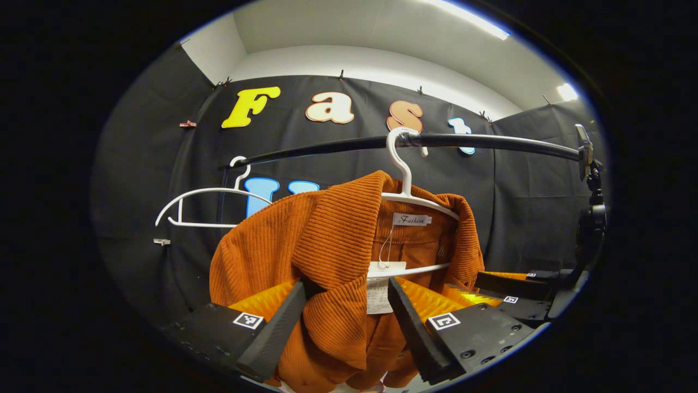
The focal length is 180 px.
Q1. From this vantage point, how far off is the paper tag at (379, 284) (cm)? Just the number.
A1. 18.8

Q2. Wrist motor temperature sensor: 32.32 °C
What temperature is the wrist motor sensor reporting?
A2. The wrist motor sensor is reporting 32.32 °C.

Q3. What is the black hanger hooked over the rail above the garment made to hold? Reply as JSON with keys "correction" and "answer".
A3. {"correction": "The hanger above the garment is white, not black.", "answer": "It is made to hold clothes."}

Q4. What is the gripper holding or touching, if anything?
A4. Apparently the front of the corduroy garment

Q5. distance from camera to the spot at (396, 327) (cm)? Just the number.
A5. 18.8

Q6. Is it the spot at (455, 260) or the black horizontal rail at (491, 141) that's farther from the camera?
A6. spot at (455, 260)

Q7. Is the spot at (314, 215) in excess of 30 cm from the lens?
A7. No.

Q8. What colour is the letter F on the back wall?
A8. Yellow

